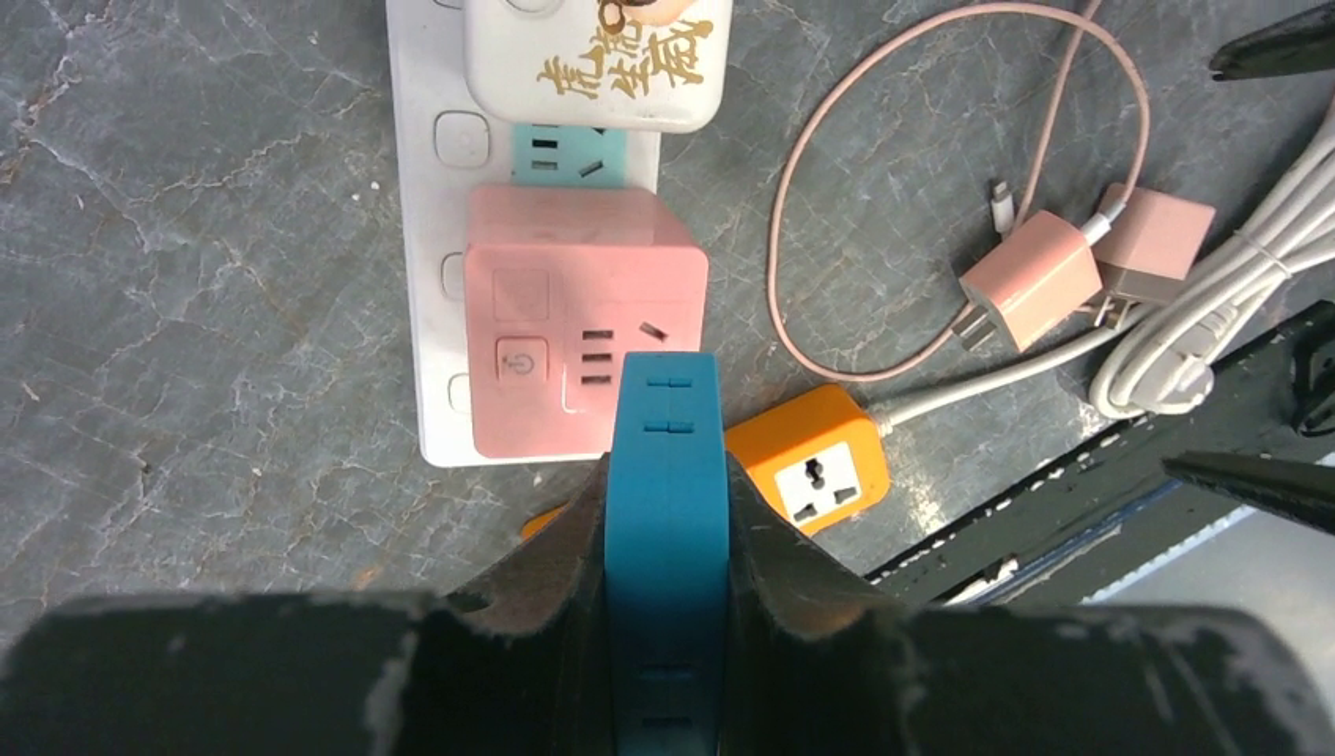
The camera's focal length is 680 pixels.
> will need to grip the pink cube-shaped adapter at (586,263), how wide is it
Reply in plain English.
The true width of the pink cube-shaped adapter at (586,263) is 2.3 inches.
